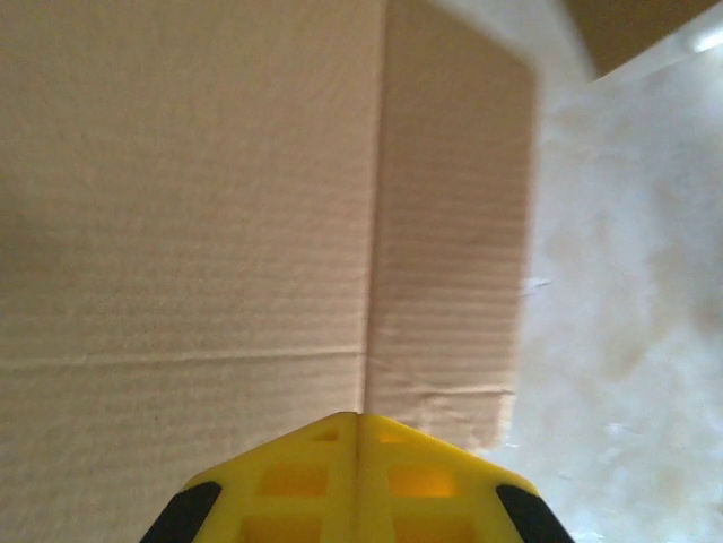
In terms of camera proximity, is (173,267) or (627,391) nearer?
(173,267)

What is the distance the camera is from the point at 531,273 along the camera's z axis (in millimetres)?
157

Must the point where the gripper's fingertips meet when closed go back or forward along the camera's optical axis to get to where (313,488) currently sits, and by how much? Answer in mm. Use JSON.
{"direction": "back", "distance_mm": 21}

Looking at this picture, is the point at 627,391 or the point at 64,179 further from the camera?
the point at 627,391

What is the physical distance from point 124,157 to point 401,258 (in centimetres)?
7.7

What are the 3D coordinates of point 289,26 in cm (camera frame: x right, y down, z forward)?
(-1.8, -6.8, 12.1)

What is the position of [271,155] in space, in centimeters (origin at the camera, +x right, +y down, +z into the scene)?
(-2.2, -3.1, 11.7)

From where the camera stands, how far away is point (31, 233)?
92mm

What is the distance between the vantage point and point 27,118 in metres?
0.093

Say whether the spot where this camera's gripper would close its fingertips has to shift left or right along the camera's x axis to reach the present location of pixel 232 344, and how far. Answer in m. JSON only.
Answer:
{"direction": "left", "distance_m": 0.031}

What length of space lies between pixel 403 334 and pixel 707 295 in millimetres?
172

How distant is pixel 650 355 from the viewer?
0.185m

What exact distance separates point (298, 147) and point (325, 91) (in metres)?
0.019

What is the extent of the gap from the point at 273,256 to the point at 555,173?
0.114m

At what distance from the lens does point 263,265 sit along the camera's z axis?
0.114m

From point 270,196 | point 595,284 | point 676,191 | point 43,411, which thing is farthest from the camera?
point 676,191

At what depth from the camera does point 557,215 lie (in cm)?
16.5

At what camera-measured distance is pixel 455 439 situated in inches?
5.42

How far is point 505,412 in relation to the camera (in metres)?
0.147

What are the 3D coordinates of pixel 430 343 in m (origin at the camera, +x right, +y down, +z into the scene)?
(0.023, 0.021, 0.136)

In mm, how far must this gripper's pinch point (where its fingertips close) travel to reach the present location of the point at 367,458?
23

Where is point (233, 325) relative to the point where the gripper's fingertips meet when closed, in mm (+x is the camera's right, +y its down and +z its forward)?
(-31, -22, 16)

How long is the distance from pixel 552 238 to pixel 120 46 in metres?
0.147

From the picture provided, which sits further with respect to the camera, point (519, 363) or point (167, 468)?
point (519, 363)

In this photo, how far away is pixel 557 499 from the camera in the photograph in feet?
0.512

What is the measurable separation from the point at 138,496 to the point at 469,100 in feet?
0.484

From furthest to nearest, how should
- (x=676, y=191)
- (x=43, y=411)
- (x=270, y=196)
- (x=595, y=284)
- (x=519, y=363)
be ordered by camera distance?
(x=676, y=191), (x=595, y=284), (x=519, y=363), (x=270, y=196), (x=43, y=411)
